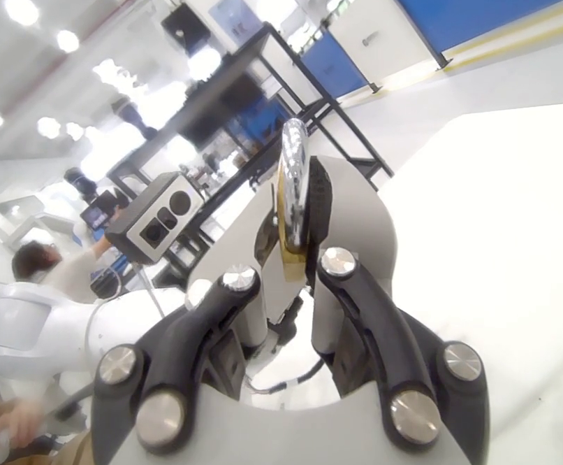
1. does the surface at (516, 266) sit further than 70 centimetres away from the lens
Yes or no?
no
2. Find which of the surface at (531, 431) and the surface at (120, 16) lies farther from the camera.
Looks like the surface at (120, 16).
3. Check which of the surface at (102, 212) and the surface at (19, 33) is farther from the camera.
The surface at (19, 33) is deeper.
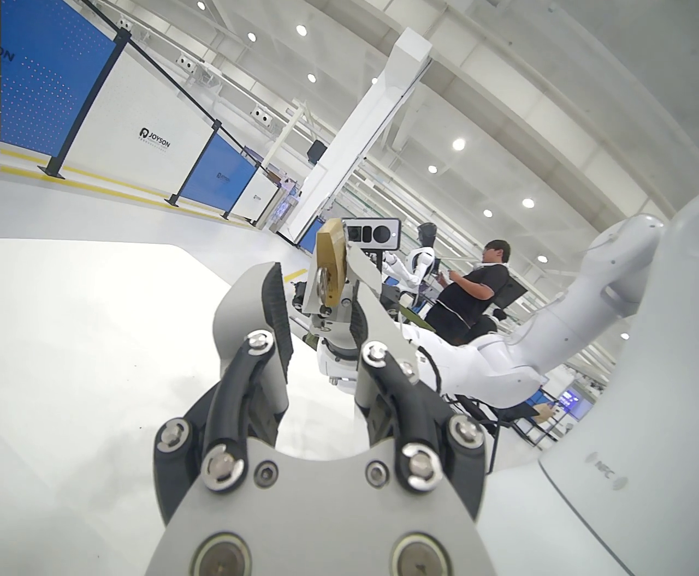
4. does the surface at (81, 108) sit further than 400 centimetres away from the lens
Yes or no?
no
5. Find which of the surface at (423, 210) and the surface at (115, 213) lies farther from the camera.
Looks like the surface at (423, 210).
6. Check which of the surface at (237, 189) and the surface at (125, 448) is farther from the camera.
The surface at (237, 189) is deeper.
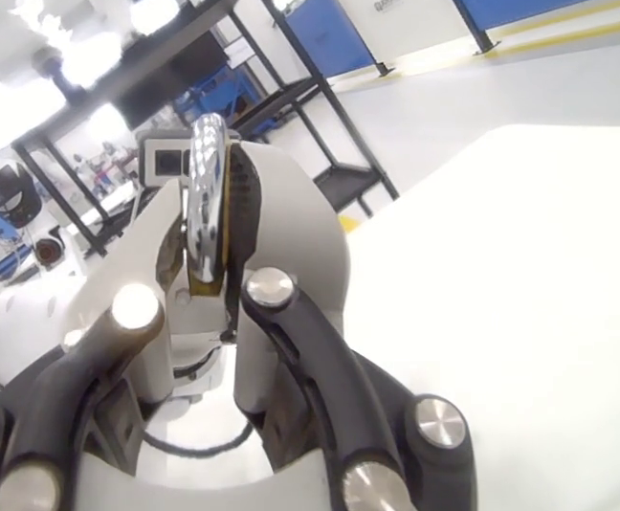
7. does the surface at (86, 46) sit further than 300 centimetres away from the lens
Yes or no?
yes
8. Find which of the surface at (430, 116) and the surface at (585, 341) lies farther from the camera.
Looks like the surface at (430, 116).
9. Check which of the surface at (529, 9) and the surface at (577, 399) is farther from the camera.
The surface at (529, 9) is deeper.
